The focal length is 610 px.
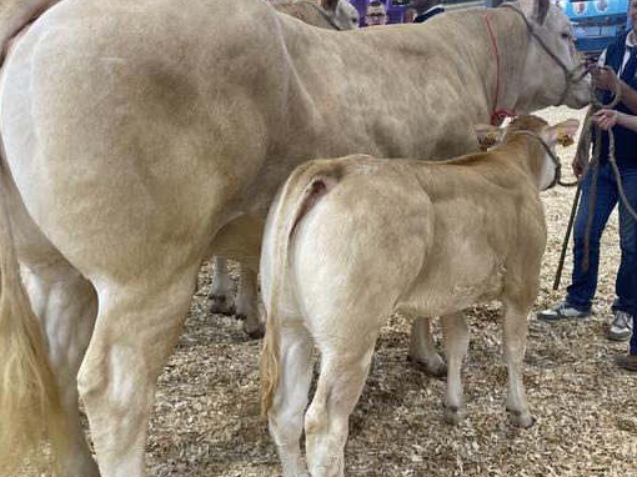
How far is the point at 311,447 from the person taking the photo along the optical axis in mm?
2124

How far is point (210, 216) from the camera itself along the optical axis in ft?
6.65

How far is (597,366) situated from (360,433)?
1558 mm

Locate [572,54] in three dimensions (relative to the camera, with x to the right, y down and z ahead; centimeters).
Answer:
(165, -120, 376)

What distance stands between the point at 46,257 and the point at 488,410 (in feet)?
7.07

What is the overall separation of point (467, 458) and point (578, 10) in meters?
17.2

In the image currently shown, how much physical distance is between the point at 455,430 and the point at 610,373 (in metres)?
1.12

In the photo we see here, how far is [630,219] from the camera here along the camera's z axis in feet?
12.1

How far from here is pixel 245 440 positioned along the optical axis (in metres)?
2.92

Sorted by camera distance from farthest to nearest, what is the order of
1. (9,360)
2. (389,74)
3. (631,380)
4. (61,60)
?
1. (631,380)
2. (389,74)
3. (9,360)
4. (61,60)

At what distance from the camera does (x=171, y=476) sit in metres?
2.67

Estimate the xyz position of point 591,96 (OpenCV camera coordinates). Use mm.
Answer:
(1732, -899, 3672)

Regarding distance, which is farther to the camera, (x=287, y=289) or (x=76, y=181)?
(x=287, y=289)

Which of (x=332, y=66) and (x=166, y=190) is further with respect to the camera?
(x=332, y=66)

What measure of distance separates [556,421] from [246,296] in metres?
2.08

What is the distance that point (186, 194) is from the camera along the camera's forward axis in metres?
1.92

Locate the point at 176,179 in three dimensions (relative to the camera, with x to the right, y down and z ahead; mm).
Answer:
(-429, -183, 1894)

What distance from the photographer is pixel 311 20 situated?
4.69 m

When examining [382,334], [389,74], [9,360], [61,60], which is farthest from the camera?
[382,334]

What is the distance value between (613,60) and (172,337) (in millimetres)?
3234

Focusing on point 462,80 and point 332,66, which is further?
point 462,80

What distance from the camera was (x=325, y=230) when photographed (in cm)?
202

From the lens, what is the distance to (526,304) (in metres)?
2.79
